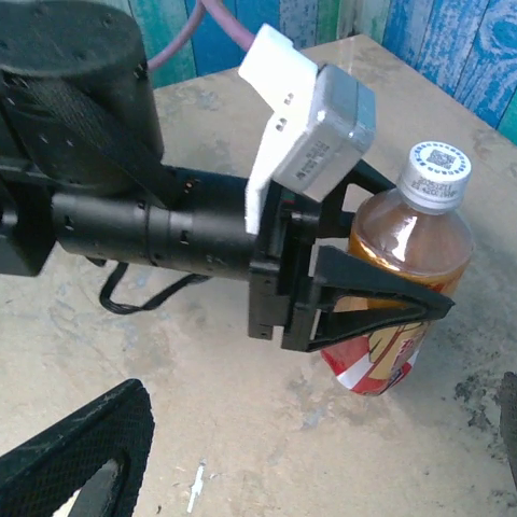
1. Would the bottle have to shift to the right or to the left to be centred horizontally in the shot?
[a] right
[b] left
b
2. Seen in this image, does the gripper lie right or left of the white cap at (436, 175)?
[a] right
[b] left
b
